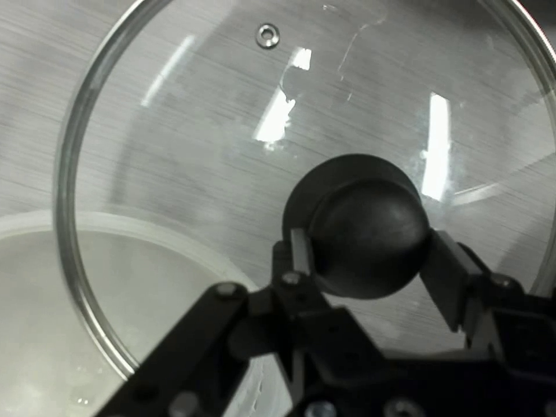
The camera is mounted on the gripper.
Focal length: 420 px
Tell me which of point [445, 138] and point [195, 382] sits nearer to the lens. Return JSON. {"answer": "point [195, 382]"}
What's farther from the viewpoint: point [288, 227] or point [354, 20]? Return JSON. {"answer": "point [354, 20]"}
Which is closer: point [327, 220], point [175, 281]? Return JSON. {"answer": "point [327, 220]"}
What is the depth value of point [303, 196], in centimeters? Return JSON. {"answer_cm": 16.8}
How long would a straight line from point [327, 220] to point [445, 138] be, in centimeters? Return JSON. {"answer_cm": 17.6}
